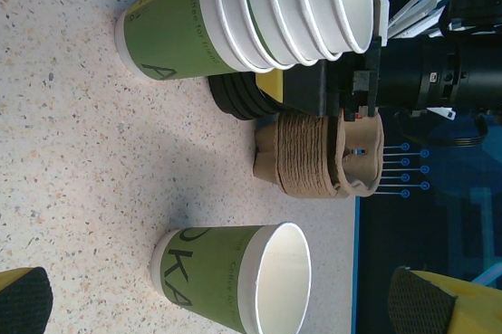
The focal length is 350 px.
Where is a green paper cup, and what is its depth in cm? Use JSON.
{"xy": [242, 276], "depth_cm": 22.9}
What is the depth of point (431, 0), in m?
0.428
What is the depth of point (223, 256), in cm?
24.6
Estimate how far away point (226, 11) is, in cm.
19.6
